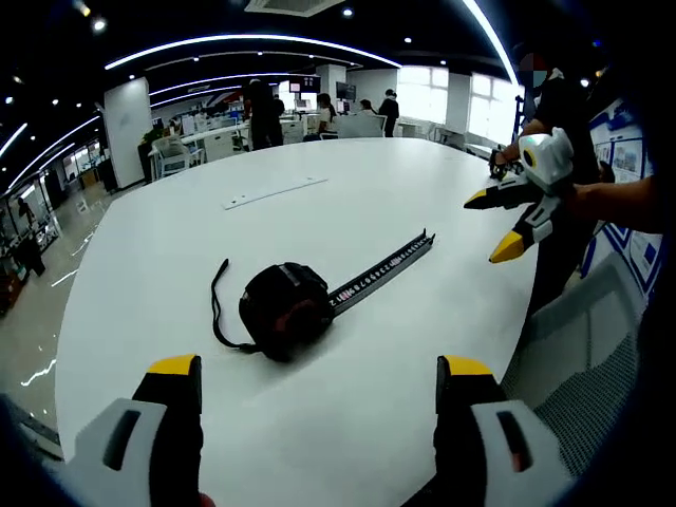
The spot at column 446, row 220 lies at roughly 45 cm from the camera.
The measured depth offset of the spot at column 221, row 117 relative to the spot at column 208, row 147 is 135 cm.
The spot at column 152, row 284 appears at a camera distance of 28 cm.
